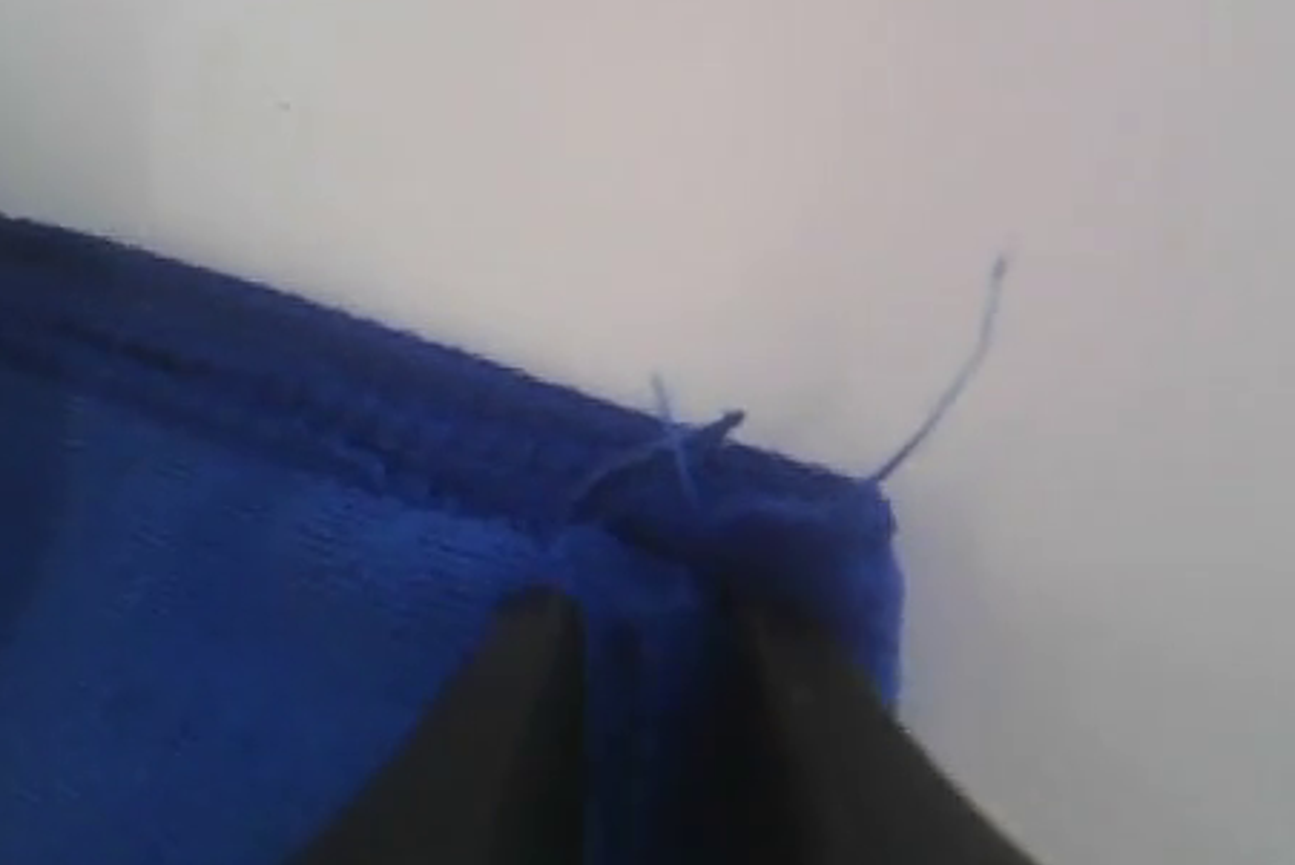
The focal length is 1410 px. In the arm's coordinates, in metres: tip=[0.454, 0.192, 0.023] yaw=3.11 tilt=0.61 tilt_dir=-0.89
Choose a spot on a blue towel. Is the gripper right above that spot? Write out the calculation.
Blue towel: at (173, 650)
Going straight down, the gripper lands at: (648, 701)
Gap right in the image ≈ -0.051 m
Gap up in the image ≈ 0.000 m
Image right, in the arm's axes = (cos(yaw), sin(yaw)) = (cos(3.11), sin(3.11)) = (-1.000, 0.032)
Image up, in the arm's axes = (-sin(yaw), cos(yaw)) = (-0.032, -1.000)
Move = gap right * image right + gap up * image up = -0.051 * (-1.000, 0.032) + 0.000 * (-0.032, -1.000) = (0.051, -0.002) m
New position = tip + move = (0.454, 0.192) + (0.051, -0.002) = (0.505, 0.190) m
Length of the move = sqrt(0.051^2 + (-0.002)^2) = 0.051 m
Lined up (within 0.02 m)? 0.051 >= 0.02, so no
